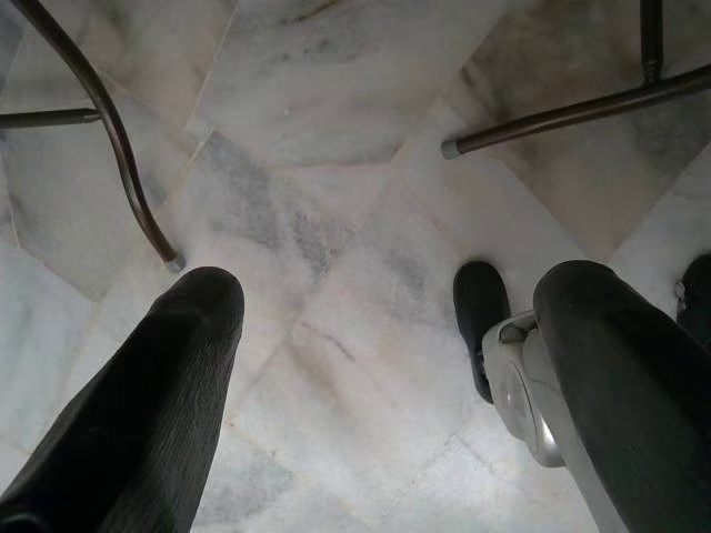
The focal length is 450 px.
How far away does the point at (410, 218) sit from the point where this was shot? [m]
0.610 m
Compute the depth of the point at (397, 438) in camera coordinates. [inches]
24.6 in
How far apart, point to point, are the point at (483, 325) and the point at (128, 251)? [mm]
510 mm
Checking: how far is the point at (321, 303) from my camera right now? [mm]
631 mm
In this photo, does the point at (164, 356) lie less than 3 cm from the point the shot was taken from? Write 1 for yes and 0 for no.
0
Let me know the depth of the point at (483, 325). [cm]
53.8 cm
